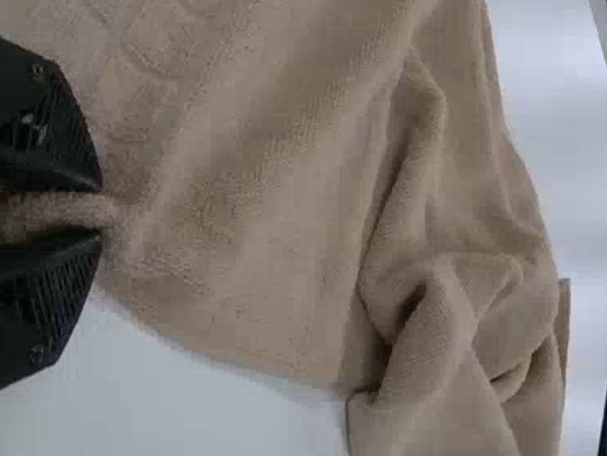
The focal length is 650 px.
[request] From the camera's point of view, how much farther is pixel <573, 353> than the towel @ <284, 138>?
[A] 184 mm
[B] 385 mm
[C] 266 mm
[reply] B
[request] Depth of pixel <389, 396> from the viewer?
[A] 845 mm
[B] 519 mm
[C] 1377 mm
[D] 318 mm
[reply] D
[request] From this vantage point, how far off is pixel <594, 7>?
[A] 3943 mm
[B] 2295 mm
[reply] A
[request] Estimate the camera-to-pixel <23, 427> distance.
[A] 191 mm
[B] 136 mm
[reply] A
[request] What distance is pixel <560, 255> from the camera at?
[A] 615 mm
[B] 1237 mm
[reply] A
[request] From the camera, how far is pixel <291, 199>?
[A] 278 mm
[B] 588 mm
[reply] A
